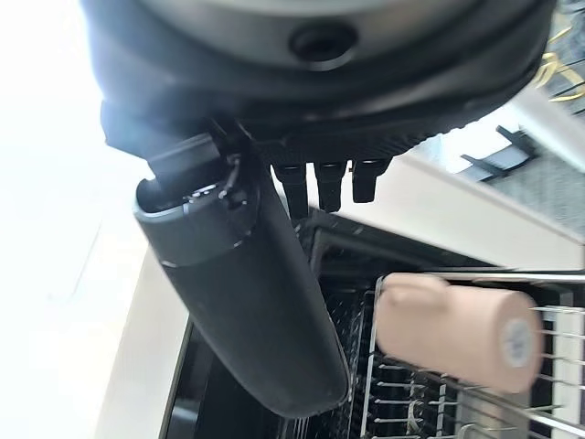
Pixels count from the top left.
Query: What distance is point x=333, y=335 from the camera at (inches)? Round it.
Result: about 3 inches
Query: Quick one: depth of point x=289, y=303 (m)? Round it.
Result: about 0.07 meters
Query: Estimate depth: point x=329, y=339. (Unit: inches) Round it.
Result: about 3 inches
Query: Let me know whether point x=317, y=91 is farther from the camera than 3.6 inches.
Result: no
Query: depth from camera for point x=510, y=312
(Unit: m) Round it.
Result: about 0.20 meters
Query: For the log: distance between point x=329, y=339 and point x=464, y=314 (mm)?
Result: about 180 millimeters
